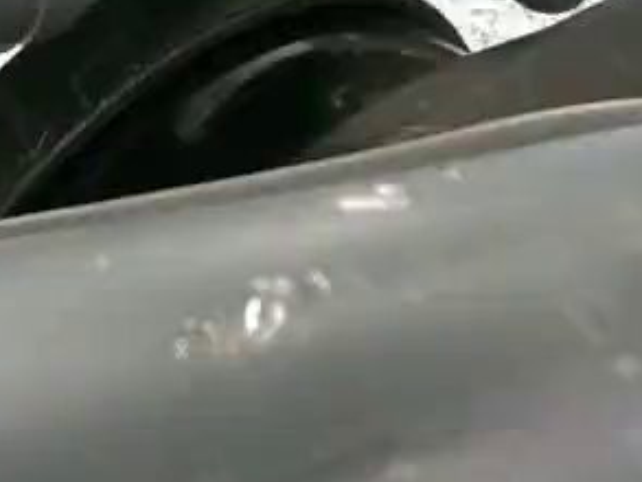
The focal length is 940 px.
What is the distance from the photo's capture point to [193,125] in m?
0.10

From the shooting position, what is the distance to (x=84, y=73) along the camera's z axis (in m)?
0.09

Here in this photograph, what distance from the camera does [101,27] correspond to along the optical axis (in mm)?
96

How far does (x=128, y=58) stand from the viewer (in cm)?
9.4

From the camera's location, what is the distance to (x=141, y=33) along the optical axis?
0.313 feet

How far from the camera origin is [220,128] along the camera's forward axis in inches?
3.83

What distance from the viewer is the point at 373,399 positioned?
0.168 feet
